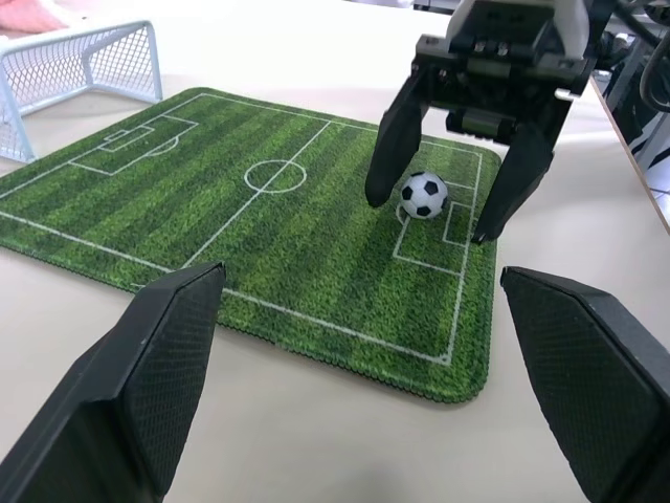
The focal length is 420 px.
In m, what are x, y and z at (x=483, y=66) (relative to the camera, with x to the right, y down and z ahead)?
(0.065, -0.081, 0.178)

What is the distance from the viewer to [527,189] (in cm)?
16.0

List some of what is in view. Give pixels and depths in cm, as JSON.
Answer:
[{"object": "ball", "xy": [424, 193], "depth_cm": 19.8}, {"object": "mat", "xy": [241, 240], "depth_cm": 18.4}]

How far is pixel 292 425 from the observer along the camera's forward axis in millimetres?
124

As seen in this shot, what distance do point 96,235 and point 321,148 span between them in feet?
0.460

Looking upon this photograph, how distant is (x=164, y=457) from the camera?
0.069 meters

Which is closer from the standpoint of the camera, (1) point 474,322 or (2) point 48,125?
(1) point 474,322

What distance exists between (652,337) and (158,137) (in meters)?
0.261

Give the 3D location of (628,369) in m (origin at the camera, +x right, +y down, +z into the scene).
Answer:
(0.044, 0.017, 0.061)

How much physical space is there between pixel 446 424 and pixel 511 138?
131 millimetres

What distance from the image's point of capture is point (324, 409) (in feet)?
0.424

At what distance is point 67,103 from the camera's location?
11.40 inches

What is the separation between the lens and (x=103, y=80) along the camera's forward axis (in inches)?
12.22

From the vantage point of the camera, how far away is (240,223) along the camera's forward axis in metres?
0.193

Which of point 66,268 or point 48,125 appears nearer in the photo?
point 66,268

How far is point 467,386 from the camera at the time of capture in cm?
13.4

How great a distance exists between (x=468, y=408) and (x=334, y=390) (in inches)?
1.73

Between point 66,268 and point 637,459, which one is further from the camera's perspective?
point 66,268
